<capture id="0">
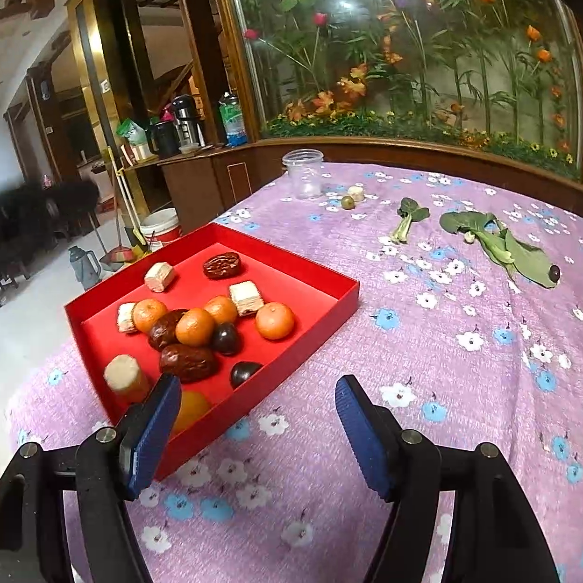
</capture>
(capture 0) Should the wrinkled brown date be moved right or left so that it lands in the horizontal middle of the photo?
Right
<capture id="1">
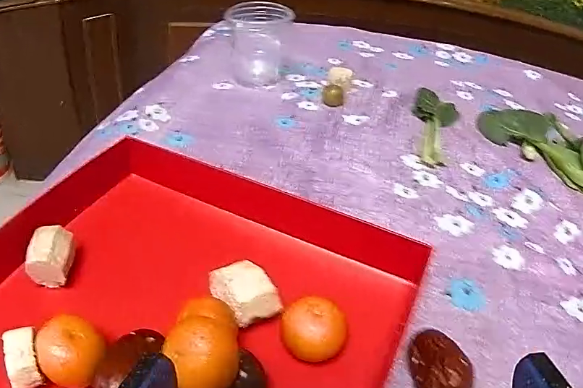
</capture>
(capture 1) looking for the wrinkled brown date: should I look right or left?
Right
